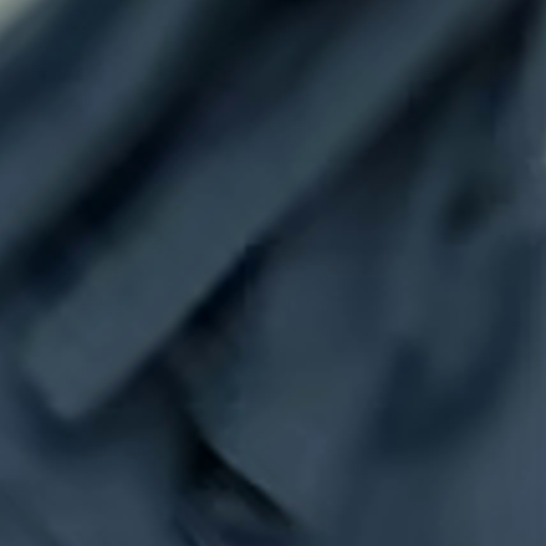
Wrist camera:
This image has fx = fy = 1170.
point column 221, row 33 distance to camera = 32 cm
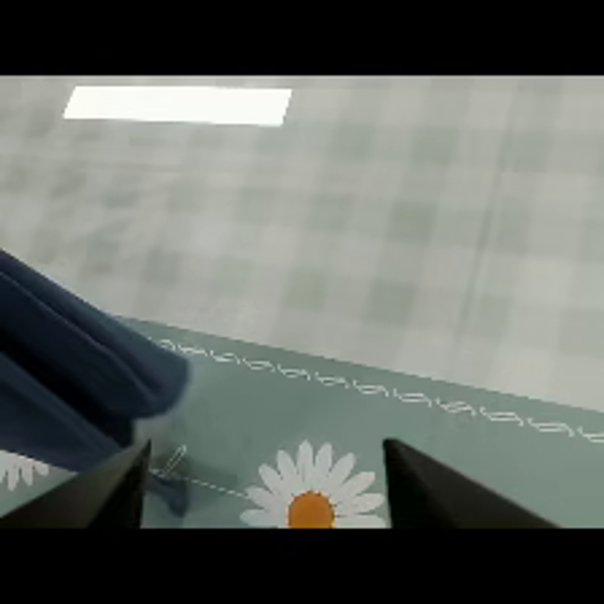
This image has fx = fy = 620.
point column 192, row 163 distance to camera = 66 cm
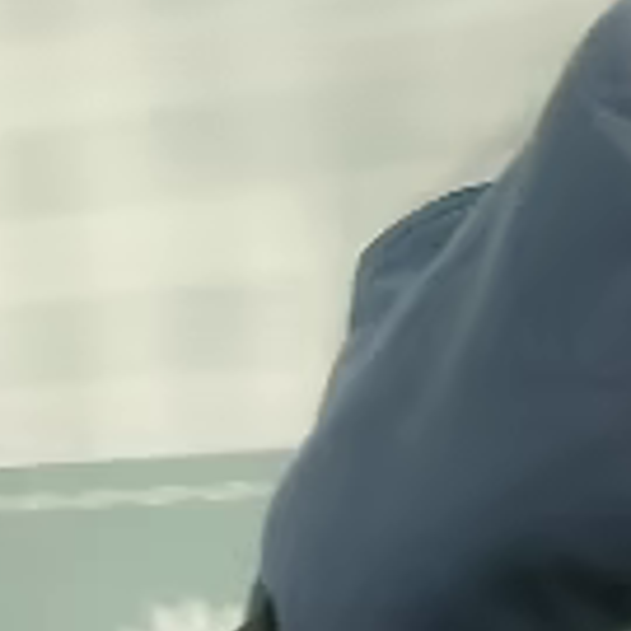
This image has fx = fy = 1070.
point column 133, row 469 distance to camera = 52 cm
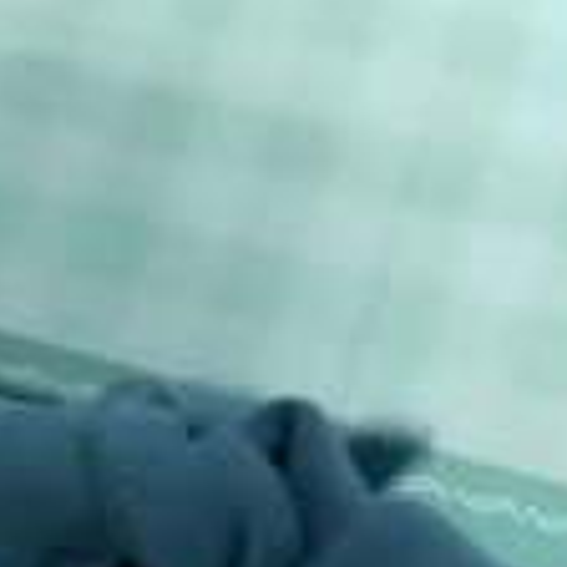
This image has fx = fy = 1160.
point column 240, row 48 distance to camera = 66 cm
